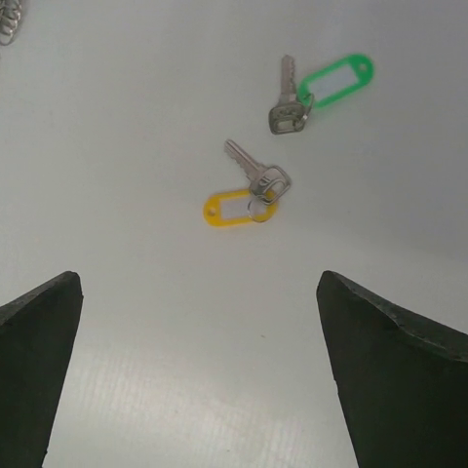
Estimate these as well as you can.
If this photo were turned upside down, which would then appear higher in it: the yellow-tagged key near (232, 209) or the green tag near (344, 77)?
=> The yellow-tagged key
If motion from the green tag near (344, 77)'s position to the yellow-tagged key near (232, 209)'s position continued one more equal step, would it end up to the right or left of the yellow-tagged key near (232, 209)?
=> Left
Would a line sliding down from the top of the photo reach the green tag near (344, 77) before the yellow-tagged key near (232, 209)?
=> Yes
Seen from the camera, in which direction would pushing the green tag near (344, 77) sideways never bring it nearer to the yellow-tagged key near (232, 209): left or right?
=> Right
